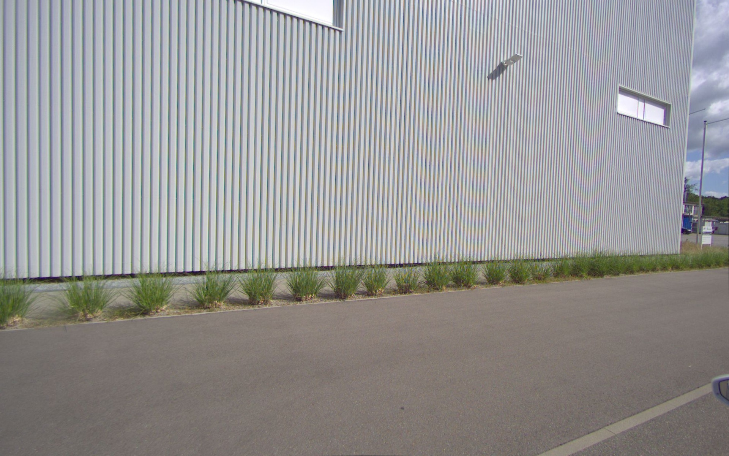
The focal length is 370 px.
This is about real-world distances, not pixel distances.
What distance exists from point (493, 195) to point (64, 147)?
1061 cm

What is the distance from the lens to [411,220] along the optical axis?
10.2 metres

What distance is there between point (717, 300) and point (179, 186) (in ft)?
37.1

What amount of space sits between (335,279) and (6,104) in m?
6.03

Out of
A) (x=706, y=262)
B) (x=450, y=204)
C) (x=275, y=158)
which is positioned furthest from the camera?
(x=706, y=262)

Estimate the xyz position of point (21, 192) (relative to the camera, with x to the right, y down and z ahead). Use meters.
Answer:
(-5.79, -0.62, 6.26)

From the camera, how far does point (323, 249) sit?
8.97 metres

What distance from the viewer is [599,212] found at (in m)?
14.6

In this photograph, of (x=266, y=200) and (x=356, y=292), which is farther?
(x=266, y=200)

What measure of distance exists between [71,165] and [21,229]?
1.28 meters

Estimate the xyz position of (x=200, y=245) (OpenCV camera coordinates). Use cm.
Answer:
(-342, 29, 764)

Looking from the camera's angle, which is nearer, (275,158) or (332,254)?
(275,158)

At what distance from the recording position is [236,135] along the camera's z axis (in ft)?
25.8

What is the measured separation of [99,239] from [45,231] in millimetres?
764

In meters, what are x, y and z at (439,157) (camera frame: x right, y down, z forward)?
(2.05, -1.98, 10.57)

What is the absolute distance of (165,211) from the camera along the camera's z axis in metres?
7.35

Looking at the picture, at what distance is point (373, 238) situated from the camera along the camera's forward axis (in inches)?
381

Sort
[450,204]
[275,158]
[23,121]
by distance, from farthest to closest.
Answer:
[450,204] → [275,158] → [23,121]

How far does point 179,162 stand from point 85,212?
5.91ft

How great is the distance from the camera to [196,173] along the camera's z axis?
24.7ft

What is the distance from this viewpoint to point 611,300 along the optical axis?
742 centimetres

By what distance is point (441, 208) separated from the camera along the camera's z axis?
10676mm

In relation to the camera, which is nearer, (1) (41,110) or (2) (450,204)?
(1) (41,110)
